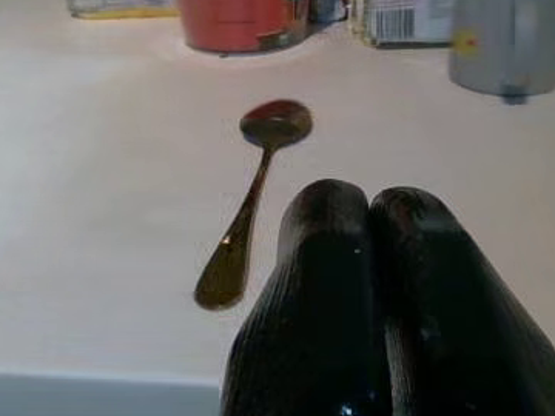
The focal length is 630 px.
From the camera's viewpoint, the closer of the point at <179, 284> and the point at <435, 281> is the point at <435, 281>.
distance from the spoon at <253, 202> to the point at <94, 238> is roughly 74 mm
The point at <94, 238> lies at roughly 287 mm from the camera.
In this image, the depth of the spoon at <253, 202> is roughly 304 mm.
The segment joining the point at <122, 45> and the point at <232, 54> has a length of 102 mm.
